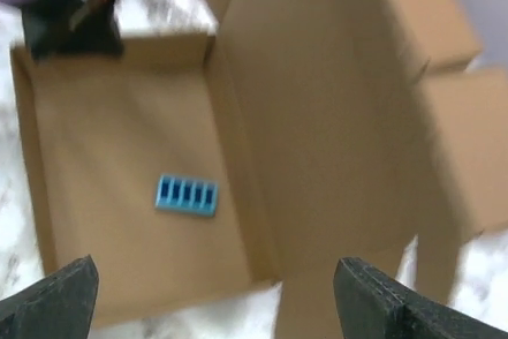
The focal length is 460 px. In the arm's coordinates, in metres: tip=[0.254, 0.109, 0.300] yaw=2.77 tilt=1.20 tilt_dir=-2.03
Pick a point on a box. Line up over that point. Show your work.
Box: at (294, 108)
Spot straight below the gripper: (154, 323)
Error right in the picture ≈ 0.085 m
Error up in the picture ≈ 0.144 m
Picture right, in the arm's axes = (cos(yaw), sin(yaw)) = (cos(2.77), sin(2.77)) = (-0.932, 0.363)
Picture up, in the arm's axes = (-sin(yaw), cos(yaw)) = (-0.363, -0.932)
Move = error right · picture right + error up · picture up = 0.085 · (-0.932, 0.363) + 0.144 · (-0.363, -0.932) = (-0.131, -0.103) m
New position = tip + move = (0.254, 0.109) + (-0.131, -0.103) = (0.123, 0.006) m
Length of the move = √((-0.131)² + (-0.103)²) = 0.167 m
Lined up before the move (within 0.02 m)? 0.167 ≥ 0.02, so no
